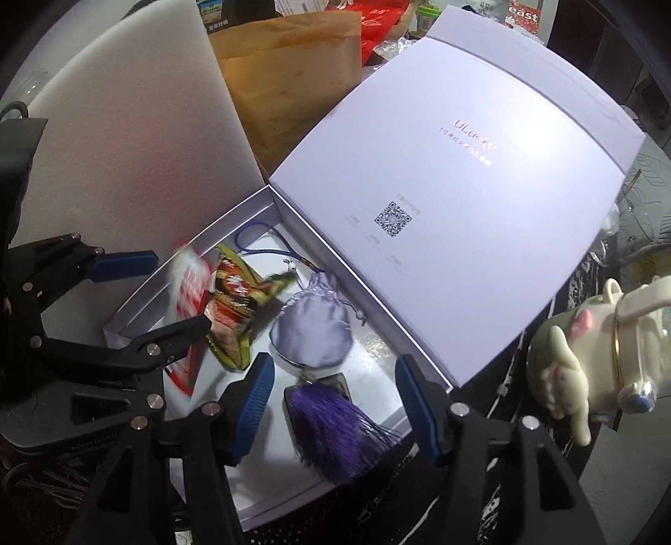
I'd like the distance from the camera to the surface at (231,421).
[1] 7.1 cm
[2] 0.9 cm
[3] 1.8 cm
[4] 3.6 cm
1
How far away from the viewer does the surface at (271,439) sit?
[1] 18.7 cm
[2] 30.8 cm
1
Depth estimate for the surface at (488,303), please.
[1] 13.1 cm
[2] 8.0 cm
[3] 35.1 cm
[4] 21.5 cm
1
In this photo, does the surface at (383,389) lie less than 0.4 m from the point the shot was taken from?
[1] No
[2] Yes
2
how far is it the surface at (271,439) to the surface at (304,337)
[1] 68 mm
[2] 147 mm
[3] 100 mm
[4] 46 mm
3
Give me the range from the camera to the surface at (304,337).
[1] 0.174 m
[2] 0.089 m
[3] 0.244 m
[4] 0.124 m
1
